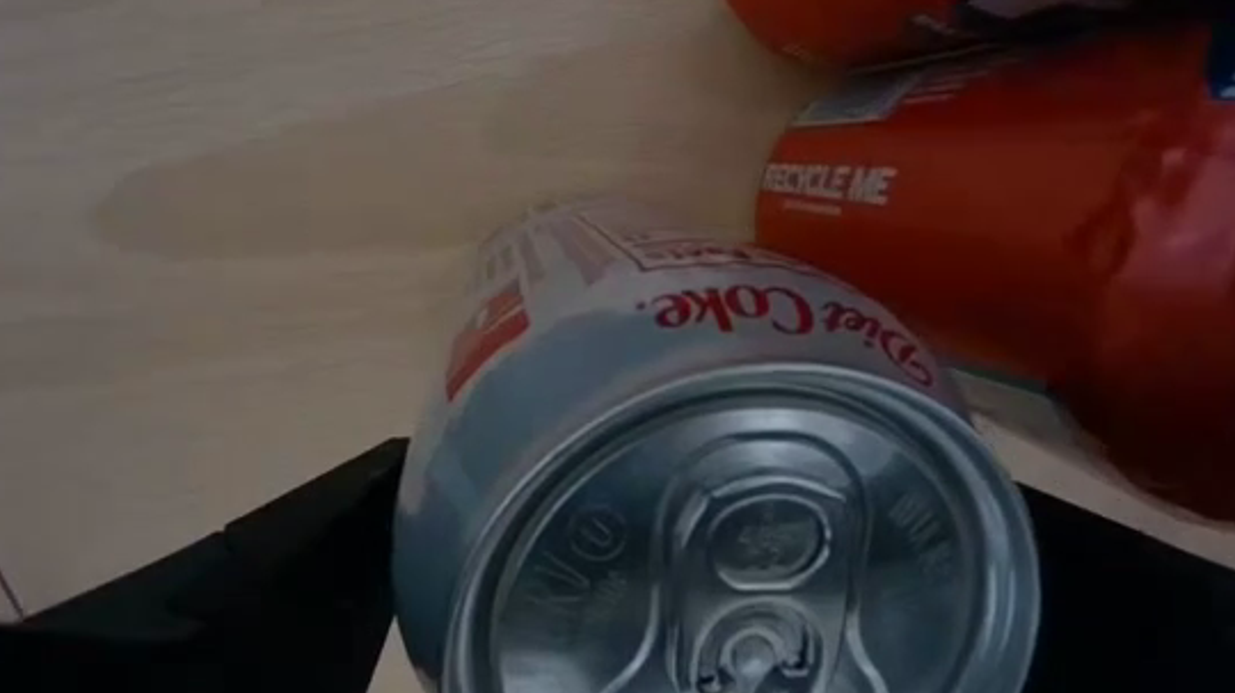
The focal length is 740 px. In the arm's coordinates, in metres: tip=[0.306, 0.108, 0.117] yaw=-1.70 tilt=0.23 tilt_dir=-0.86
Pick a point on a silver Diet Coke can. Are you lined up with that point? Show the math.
Silver Diet Coke can: pixel (716, 527)
Going straight down, the gripper lands at: (663, 479)
Offset right in the image ≈ -0.005 m, after correcting for the viewing angle (in raw pixels, the point is right of the landing spot)
Offset up in the image ≈ 0.010 m, after correcting for the viewing angle (in raw pixels, the point is below the landing spot)
Image right, in the arm's axes = (cos(yaw), sin(yaw)) = (cos(-1.70), sin(-1.70)) = (-0.129, -0.992)
Image up, in the arm's axes = (-sin(yaw), cos(yaw)) = (0.992, -0.129)
Move = offset right × image right + offset up × image up = -0.005 × (-0.129, -0.992) + 0.010 × (0.992, -0.129) = (0.011, 0.004) m
Target = tip + move = (0.306, 0.108) + (0.011, 0.004) = (0.317, 0.112) m
Length of the move = √(0.011² + 0.004²) = 0.012 m
Lined up (within 0.02 m)? 0.012 < 0.02, so yes
